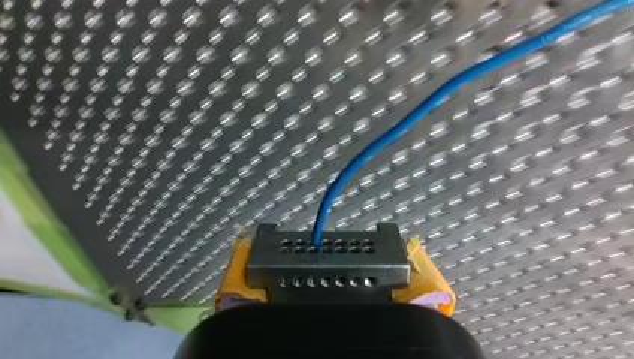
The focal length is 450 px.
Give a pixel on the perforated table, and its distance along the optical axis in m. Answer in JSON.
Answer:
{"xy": [150, 112], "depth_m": 0.274}

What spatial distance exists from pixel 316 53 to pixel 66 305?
1.614 feet

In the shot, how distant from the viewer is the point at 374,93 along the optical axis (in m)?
0.225

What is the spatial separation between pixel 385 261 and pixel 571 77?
0.141 m

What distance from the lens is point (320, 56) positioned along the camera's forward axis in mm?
219

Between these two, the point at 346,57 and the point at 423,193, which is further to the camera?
the point at 423,193

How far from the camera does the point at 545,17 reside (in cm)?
18.1

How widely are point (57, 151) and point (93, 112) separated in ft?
0.206

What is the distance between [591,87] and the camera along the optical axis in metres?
0.196

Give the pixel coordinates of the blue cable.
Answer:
[420, 109]

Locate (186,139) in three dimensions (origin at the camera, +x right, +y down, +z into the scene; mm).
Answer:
(-83, -33, 282)

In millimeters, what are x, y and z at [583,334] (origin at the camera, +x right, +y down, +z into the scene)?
(184, 99, 314)

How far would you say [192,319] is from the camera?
457mm

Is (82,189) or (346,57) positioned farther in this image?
(82,189)

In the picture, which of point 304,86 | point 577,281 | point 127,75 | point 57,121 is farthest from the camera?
point 57,121

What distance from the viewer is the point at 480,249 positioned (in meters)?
0.283

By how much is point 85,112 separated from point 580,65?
10.94 inches

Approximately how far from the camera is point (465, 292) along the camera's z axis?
0.317m

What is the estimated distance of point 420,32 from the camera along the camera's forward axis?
198 mm
